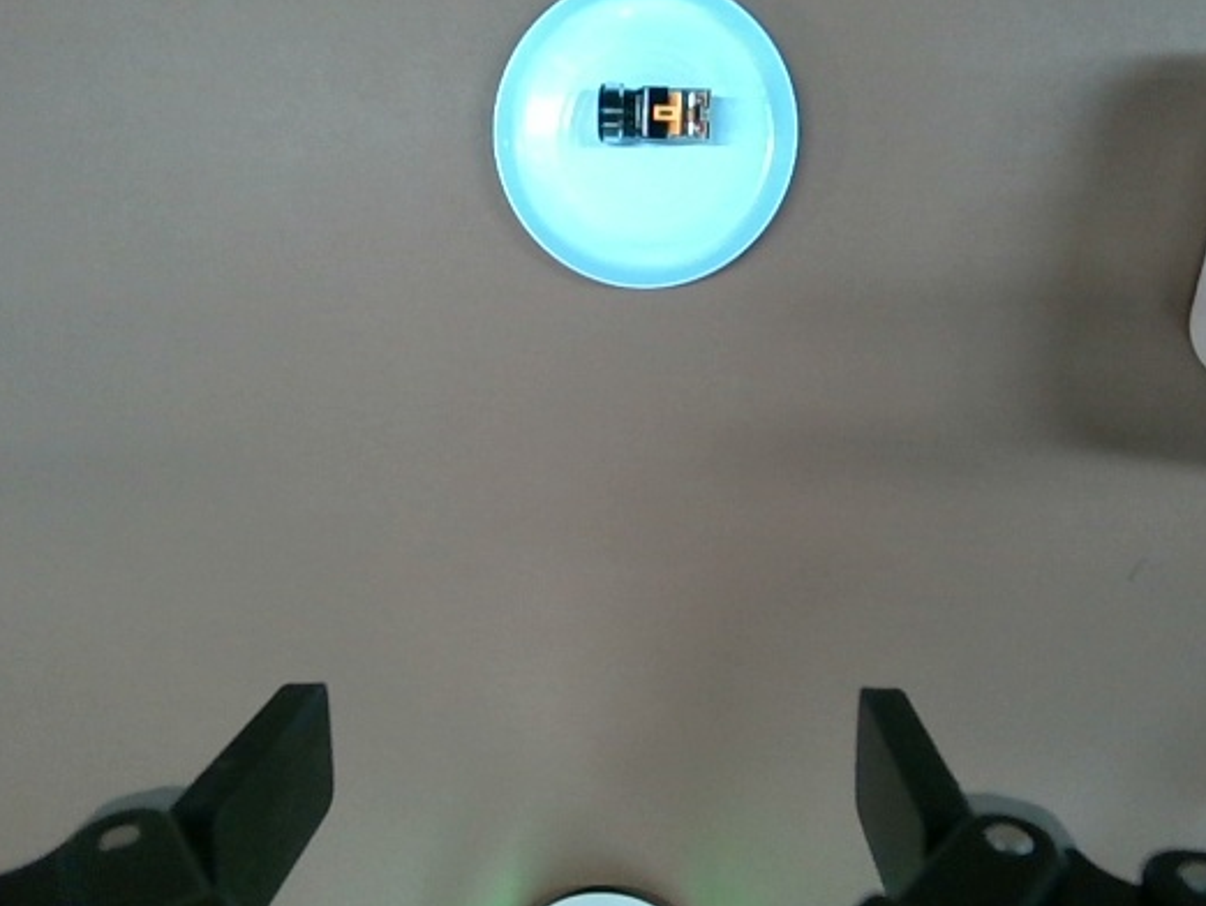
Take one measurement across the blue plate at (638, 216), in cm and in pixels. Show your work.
Physical size ≈ 18.4 cm
Opposite edges: (495, 130), (795, 130)
Size in pixels = 795 - 495 = 300 px
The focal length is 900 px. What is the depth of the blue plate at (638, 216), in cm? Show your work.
Depth = focal length · physical size / size in pixels = 900 · 18.4 / 300 = 55.2 cm
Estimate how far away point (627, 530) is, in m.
0.623
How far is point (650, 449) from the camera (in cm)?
60.9
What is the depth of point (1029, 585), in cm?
62.6
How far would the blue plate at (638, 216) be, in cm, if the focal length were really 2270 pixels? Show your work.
Depth = focal length · physical size / size in pixels = 2270 · 18.4 / 300 = 139.2 cm
